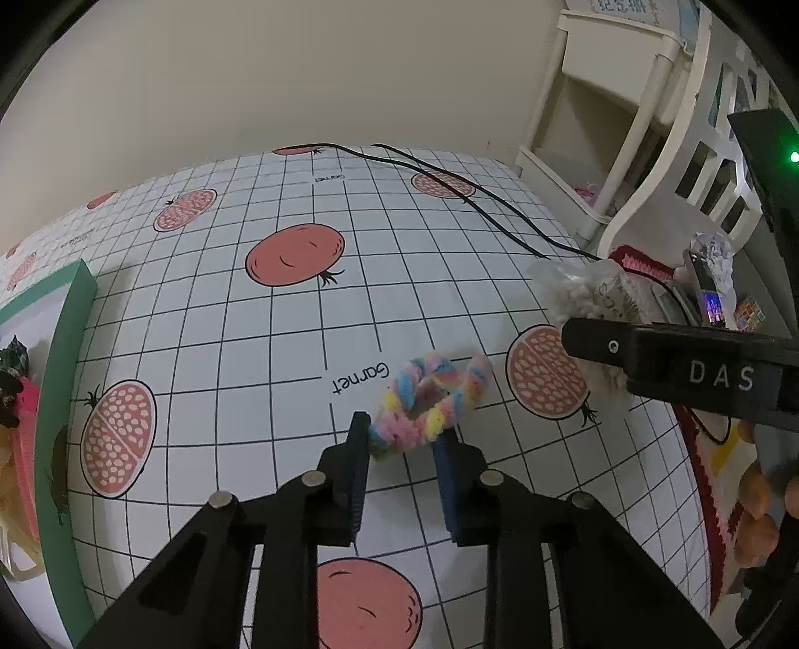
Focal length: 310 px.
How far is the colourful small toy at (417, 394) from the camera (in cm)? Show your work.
True span ≈ 2.9 cm
Opposite edges: (397, 375), (451, 427)
Apparent span = √((451 − 397)² + (427 − 375)²) = 75 px
Distance = focal length × true span ÷ apparent span = 310 × 2.9 ÷ 75 = 12.0 cm
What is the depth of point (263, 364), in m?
0.148
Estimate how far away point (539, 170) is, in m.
0.394
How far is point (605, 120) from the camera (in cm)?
34.7
